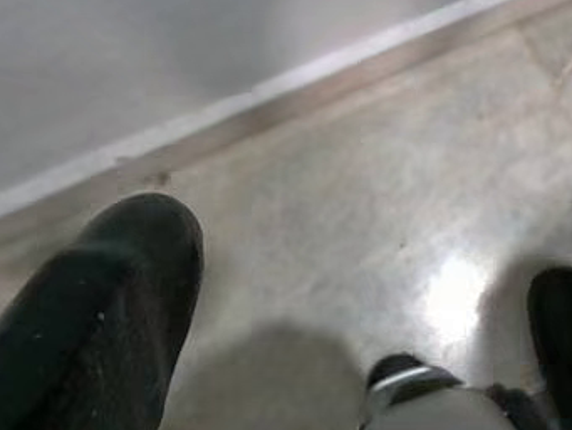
Q1. what's the real distance the surface at (289, 422) to the surface at (406, 195)
I need it in centimetres. Reply in plain English.
A1. The vector from the surface at (289, 422) to the surface at (406, 195) has a length of 23.6 centimeters.

Q2. Guess how far the surface at (436, 303) is from the lens. I need it in centimetres. Reply in plain English.
A2. The distance between the lens and the surface at (436, 303) is 64.2 centimeters.

Q3. Can you estimate how far the surface at (20, 111) is from the surface at (398, 272)? I need it in centimetres. Reply in plain English.
A3. Between the surface at (398, 272) and the surface at (20, 111), the distance is 36.4 centimeters.

Q4. Which of the surface at (406, 195) and the surface at (20, 111) is at the greater distance from the camera? Reply in plain English.
A4. In this photo, of the surface at (406, 195) and the surface at (20, 111), the more distant one is the surface at (406, 195).

Q5. Could you estimate how far the surface at (59, 178) is from the camera? I need it in centimetres. Reply in plain English.
A5. Along the camera's viewing axis, the surface at (59, 178) is 56.8 centimeters out.

Q6. Depth check: is the surface at (289, 422) in front of the surface at (103, 272) from the camera's point of view? (Y/N)
A6. N.

Q7. Can you tell how far the surface at (398, 272) is from the camera? I need it in centimetres. Reply in plain English.
A7. The estimated depth of the surface at (398, 272) from the camera is 64.7 centimeters.

